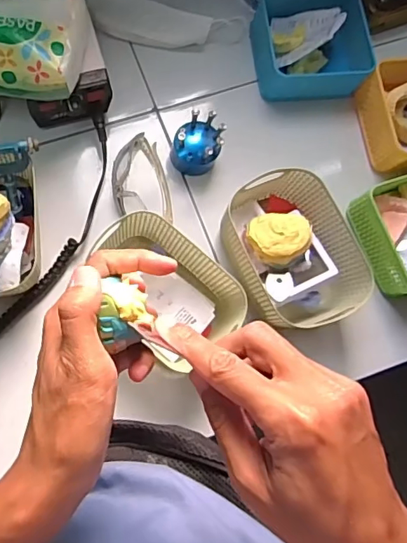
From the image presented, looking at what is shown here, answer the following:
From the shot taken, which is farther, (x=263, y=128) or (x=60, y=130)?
(x=263, y=128)

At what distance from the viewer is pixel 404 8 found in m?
0.713

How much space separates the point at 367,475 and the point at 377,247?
419 mm

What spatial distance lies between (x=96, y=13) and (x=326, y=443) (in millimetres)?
616

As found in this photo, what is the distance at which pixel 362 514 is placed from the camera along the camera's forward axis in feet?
0.856

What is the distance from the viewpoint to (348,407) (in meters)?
0.262

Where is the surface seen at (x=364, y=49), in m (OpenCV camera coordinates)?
(0.204, -0.291, 0.678)

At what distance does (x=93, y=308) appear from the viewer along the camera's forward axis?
0.839 feet

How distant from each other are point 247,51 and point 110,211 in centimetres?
30.5

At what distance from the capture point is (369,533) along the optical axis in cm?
26.4

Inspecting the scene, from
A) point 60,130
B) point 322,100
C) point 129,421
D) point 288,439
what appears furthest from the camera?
point 322,100

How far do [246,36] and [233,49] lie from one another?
0.023 metres

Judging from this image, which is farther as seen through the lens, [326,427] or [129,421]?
[129,421]

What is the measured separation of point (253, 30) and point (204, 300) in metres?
0.382

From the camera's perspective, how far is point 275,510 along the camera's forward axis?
26.3 centimetres

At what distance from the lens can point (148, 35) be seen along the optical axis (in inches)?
26.31

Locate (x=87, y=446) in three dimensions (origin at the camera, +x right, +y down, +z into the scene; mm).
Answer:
(-57, 83, 244)

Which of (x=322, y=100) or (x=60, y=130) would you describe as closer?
(x=60, y=130)

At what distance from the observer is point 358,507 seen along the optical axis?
25.9 centimetres

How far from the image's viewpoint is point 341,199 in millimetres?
794

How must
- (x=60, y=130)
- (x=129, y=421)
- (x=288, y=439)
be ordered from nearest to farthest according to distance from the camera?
(x=288, y=439)
(x=129, y=421)
(x=60, y=130)

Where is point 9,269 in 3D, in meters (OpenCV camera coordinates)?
(-0.211, -0.003, 0.519)

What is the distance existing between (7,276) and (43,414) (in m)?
0.306
